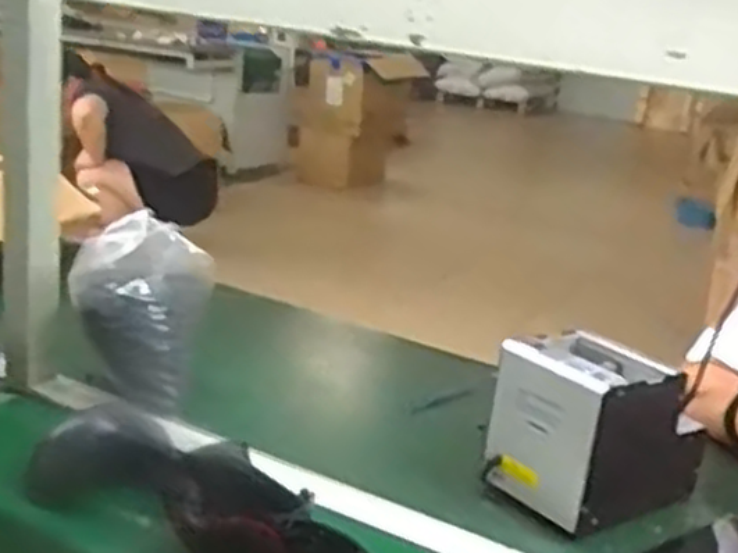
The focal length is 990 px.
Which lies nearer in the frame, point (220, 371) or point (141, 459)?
point (141, 459)

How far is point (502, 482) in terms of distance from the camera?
0.93m

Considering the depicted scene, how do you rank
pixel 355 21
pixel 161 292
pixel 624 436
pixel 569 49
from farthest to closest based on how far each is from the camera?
1. pixel 161 292
2. pixel 624 436
3. pixel 355 21
4. pixel 569 49

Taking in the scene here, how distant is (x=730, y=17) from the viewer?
0.26 m

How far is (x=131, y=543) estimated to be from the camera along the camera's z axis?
92.0 cm

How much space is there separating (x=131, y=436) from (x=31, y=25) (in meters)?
0.39

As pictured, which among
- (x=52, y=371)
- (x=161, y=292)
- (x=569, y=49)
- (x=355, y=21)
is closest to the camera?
(x=569, y=49)

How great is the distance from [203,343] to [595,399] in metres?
0.55

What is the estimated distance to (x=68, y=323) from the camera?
3.730ft

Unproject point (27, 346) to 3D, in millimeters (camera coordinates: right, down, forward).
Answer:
(-383, 79, 1130)

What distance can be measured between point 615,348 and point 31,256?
1.998 feet

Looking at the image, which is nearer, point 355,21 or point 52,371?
point 355,21

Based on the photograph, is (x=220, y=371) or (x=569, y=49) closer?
(x=569, y=49)

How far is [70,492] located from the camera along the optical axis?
3.070ft

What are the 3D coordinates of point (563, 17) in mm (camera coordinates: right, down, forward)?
(56, -75, 285)

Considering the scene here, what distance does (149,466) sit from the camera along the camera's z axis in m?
0.93

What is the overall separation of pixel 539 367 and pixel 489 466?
0.371ft

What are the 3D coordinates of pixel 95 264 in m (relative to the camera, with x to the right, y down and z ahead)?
(-0.280, -0.012, 1.030)

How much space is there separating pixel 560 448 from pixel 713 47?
2.145ft

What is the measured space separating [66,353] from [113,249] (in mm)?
188

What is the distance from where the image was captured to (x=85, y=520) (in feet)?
3.05

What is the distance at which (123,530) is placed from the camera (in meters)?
0.93

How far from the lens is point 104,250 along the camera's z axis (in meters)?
1.02
